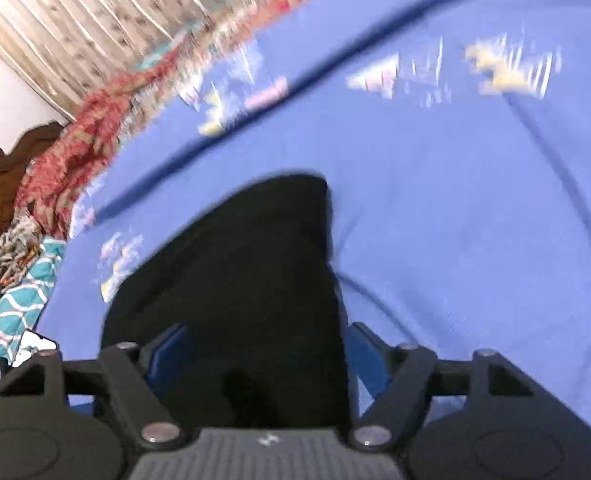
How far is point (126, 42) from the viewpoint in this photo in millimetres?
1161

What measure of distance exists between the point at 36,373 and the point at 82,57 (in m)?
1.64

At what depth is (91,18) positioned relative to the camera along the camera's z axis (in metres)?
1.06

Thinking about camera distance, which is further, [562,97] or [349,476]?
[562,97]

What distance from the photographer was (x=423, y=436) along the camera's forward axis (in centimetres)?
5.4

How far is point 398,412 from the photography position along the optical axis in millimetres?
63

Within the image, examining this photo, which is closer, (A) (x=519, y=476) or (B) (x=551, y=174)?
(A) (x=519, y=476)

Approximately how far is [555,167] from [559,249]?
66 millimetres

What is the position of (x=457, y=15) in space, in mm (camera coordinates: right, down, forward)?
(208, -284, 352)

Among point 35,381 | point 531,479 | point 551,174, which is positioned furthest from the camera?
point 551,174

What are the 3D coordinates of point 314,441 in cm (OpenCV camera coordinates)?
(0.4, 3.4, 5.4)

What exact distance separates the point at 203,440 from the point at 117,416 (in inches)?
0.87

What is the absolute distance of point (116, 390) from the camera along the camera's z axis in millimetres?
66

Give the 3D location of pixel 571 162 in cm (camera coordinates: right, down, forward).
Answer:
(18.8, -5.4, 18.5)

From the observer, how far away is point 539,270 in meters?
0.17

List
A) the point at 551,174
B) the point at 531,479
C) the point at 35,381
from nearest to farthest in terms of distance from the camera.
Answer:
the point at 531,479 < the point at 35,381 < the point at 551,174

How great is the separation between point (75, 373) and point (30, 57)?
1.81 m

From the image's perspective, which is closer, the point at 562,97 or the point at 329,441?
the point at 329,441

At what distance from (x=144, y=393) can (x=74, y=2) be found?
1.60 metres

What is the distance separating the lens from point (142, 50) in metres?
1.19

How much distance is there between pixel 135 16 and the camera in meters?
1.07

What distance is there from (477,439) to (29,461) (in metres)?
0.08

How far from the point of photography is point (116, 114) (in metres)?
0.92
